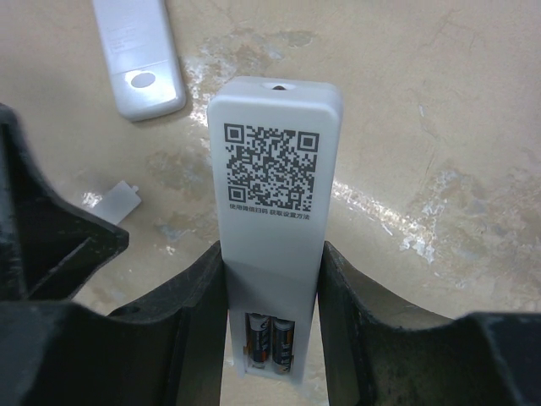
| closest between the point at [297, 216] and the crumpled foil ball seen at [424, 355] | no crumpled foil ball visible |
| white remote control pixel | [275, 168] |
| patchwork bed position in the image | no patchwork bed in view |
| small flat white cover plate position in the image | [118, 201] |
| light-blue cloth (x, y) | light-blue cloth not found |
